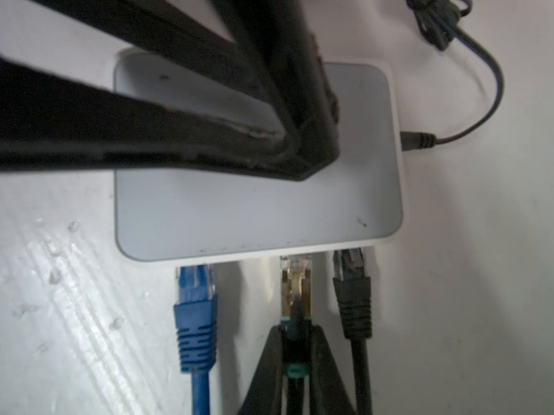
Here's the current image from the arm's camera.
Measured in 3D, the distance from the plug seen at x=296, y=284 to the switch seen at x=253, y=215 is 3.0 centimetres.
The camera's distance to the plug seen at x=296, y=284 comes out to 8.9 centimetres.
The straight-line distance between point x=186, y=396 and point x=510, y=352 is 15.5 centimetres.
The camera depth at point x=494, y=280 is 11.2 centimetres.
The real-world distance between point x=257, y=301 and point x=494, y=280 is approximately 12.2 centimetres.
The switch seen at x=253, y=215 sits 8.1 centimetres from the camera.
